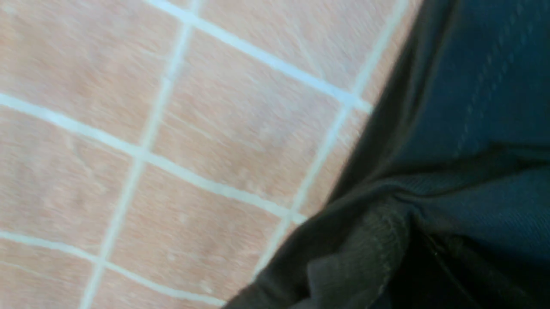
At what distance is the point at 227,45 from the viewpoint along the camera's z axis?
0.100 m

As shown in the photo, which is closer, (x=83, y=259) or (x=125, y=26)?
(x=125, y=26)

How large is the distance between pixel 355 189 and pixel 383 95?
0.092ft

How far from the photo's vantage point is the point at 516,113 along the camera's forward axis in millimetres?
105

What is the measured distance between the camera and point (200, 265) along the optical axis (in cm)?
12.4

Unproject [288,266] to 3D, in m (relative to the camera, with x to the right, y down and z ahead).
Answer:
(0.004, 0.034, 0.122)

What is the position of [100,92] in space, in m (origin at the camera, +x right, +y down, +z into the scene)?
(-0.046, -0.017, 0.102)

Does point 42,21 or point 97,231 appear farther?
point 97,231

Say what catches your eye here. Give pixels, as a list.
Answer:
- shirt (369, 249)

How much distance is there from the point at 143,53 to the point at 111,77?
0.011 metres

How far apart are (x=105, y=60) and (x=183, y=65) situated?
19 millimetres

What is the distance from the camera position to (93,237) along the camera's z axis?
118mm

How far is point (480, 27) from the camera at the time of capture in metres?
0.100

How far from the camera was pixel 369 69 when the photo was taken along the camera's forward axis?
105mm

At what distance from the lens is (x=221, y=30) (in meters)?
0.099

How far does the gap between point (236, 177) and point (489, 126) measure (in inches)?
2.80

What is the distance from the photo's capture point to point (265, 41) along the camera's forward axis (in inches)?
3.96
